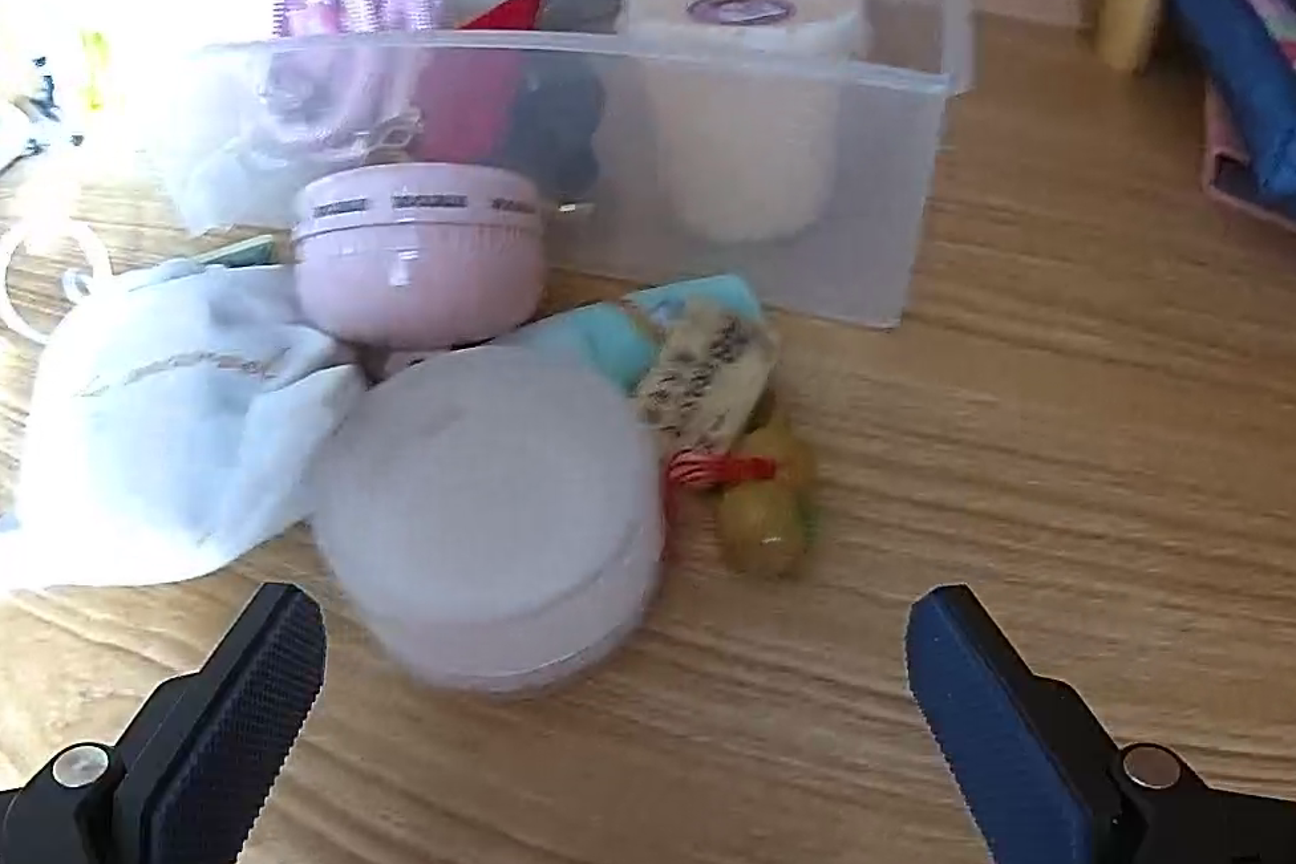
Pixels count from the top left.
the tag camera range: 7 in
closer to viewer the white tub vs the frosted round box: the frosted round box
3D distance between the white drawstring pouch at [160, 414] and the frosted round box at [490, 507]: 3 in
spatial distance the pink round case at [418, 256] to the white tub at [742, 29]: 4 in
